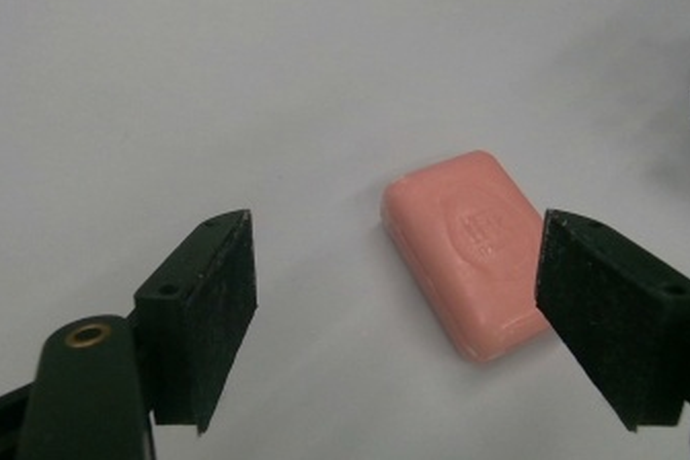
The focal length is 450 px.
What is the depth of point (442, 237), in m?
0.167
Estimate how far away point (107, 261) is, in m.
0.183
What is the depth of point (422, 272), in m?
0.171
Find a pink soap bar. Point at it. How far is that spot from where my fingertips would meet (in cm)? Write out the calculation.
Where the fingertips would meet: at (387, 243), depth: about 11.4 cm
Pink soap bar: at (463, 220), depth: about 17.1 cm
Forward = object depth - fingertip depth = 17.1 - 11.4 = 5.7 cm
Right of the fingertips: about 3.4 cm
Down from the fingertips: about -0.5 cm
Total distance = sqrt(forward^2 + right^2 + down^2) = sqrt(5.7^2 + 3.4^2 + (-0.5)^2) = 6.7 cm
